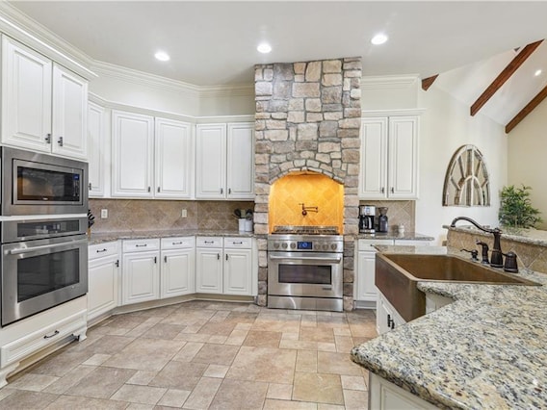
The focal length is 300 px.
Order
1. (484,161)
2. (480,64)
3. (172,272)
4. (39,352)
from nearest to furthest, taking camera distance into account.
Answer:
(39,352) → (172,272) → (480,64) → (484,161)

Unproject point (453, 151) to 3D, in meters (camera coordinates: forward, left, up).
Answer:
(5.41, -3.27, 0.97)

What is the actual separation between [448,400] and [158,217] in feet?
14.0

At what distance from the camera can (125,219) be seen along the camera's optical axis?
4052 millimetres

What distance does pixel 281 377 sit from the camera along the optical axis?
7.40 ft

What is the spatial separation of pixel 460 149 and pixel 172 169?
507 cm

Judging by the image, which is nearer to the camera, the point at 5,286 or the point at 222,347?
the point at 5,286

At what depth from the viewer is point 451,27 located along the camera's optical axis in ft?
9.90

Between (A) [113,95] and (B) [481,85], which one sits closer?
(A) [113,95]

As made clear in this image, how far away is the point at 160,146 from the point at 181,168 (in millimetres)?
406

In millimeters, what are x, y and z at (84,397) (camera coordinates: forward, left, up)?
(2010, 1295, -1313)

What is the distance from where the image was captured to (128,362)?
245 cm

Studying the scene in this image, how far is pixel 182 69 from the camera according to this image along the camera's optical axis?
3.98 metres

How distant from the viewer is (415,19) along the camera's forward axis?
2877 millimetres

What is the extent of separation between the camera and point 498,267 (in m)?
1.68

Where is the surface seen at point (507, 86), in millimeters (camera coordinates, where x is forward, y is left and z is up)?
(5771, -4551, 2310)

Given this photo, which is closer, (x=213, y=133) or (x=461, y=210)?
(x=213, y=133)

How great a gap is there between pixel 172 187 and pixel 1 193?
2.15 metres

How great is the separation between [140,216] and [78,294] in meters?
1.60

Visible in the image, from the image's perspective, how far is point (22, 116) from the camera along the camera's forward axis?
220 cm

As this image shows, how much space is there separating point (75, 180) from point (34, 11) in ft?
5.51

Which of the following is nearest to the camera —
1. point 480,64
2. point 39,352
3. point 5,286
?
point 5,286

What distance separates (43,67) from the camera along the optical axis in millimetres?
2354
